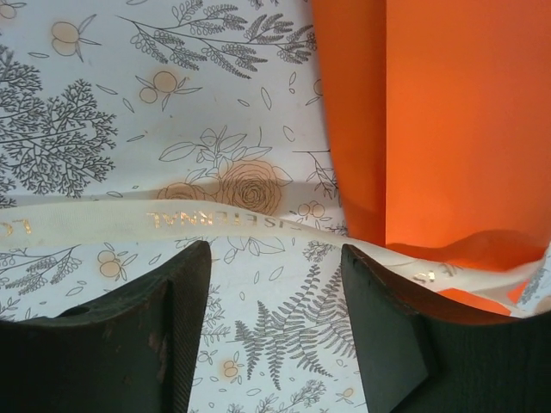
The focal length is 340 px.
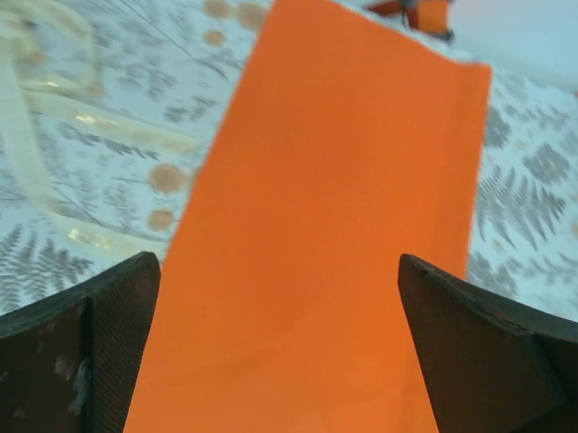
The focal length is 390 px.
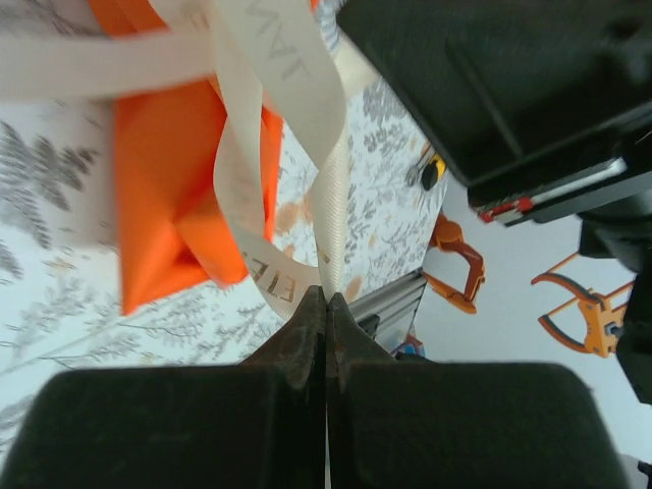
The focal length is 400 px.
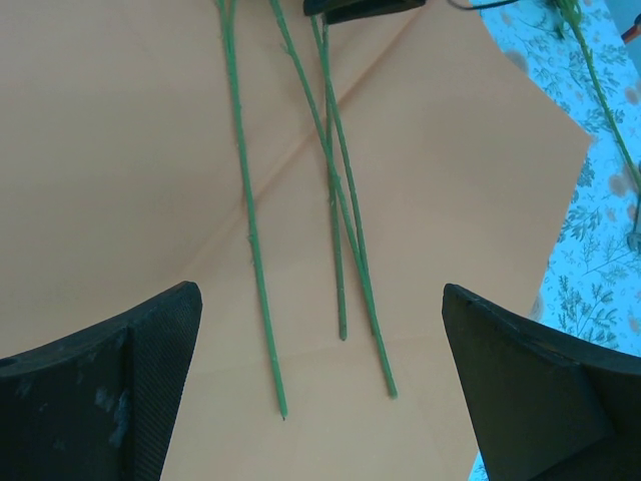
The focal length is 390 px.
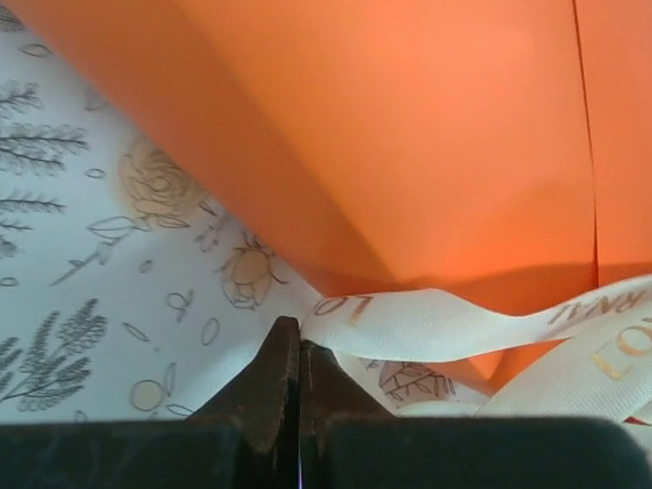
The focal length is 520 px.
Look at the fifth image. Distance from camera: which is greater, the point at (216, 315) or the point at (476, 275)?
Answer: the point at (216, 315)
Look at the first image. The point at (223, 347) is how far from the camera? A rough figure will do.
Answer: about 0.23 metres
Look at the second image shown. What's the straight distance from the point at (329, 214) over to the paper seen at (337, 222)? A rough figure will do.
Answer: about 0.01 metres
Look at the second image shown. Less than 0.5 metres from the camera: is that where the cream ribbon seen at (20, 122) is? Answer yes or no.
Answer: yes
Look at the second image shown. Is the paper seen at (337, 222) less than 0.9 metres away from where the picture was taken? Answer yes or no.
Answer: yes
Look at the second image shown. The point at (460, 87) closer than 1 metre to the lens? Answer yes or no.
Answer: yes
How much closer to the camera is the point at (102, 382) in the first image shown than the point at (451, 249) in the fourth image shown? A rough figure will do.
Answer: 0.31 metres
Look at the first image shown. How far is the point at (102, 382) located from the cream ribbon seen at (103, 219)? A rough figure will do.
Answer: about 0.14 metres
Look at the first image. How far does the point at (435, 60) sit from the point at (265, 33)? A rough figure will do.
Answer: about 0.09 metres
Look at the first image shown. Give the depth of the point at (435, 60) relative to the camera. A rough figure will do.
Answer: about 0.16 metres
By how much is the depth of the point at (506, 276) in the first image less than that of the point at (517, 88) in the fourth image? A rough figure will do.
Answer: 0.27 metres
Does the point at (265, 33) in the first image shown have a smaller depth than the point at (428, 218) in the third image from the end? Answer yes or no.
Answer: yes
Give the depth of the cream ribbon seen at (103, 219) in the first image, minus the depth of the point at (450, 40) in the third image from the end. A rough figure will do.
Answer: 0.06 metres
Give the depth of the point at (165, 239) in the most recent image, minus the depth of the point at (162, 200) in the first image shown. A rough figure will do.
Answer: -0.04 metres
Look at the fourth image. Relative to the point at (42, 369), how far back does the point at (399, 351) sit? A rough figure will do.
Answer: about 0.26 metres
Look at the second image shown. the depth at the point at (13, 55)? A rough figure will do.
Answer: about 0.33 metres
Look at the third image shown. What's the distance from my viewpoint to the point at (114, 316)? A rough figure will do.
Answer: about 0.24 metres
